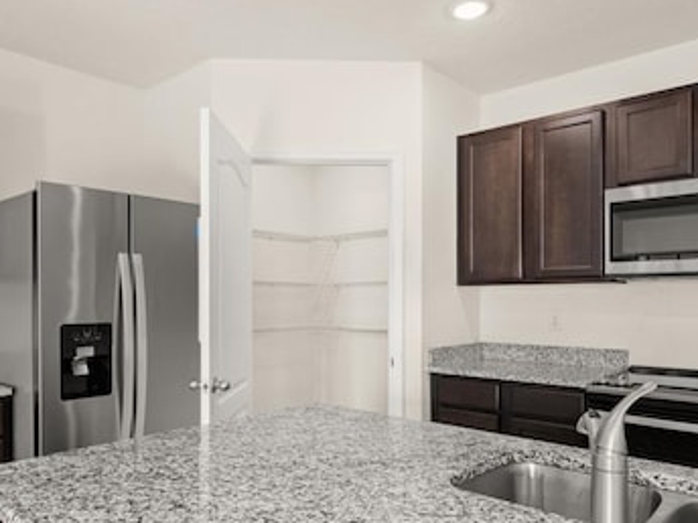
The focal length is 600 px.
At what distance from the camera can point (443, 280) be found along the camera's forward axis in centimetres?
340

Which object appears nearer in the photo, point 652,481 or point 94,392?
point 652,481

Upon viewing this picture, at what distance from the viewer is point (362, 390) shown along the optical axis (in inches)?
172

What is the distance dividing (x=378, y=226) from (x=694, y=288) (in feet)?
6.71

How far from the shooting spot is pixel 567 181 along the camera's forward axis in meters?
3.14

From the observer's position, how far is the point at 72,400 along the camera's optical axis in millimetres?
2425

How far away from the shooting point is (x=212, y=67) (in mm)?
3191

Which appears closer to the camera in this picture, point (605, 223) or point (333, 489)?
point (333, 489)

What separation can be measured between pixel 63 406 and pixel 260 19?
1.88m

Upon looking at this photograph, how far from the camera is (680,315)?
306cm

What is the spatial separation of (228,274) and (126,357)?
582 millimetres

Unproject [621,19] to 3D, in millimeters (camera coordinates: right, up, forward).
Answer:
(1213, 1070, 2838)

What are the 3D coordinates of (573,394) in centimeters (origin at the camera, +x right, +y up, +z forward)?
(102, -62, 275)

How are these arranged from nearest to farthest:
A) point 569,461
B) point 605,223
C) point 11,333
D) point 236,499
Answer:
point 236,499, point 569,461, point 11,333, point 605,223

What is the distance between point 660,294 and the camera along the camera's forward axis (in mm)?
3128

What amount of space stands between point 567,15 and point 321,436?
224cm

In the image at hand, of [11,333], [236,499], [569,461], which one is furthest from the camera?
[11,333]

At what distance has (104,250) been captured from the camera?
255 centimetres

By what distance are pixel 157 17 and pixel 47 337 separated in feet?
4.87

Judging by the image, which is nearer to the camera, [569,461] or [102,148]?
[569,461]

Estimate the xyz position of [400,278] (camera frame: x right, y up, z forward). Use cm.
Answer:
(27, -10, 324)

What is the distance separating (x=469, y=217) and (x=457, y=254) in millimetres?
218

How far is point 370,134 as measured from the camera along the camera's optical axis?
3.23 m
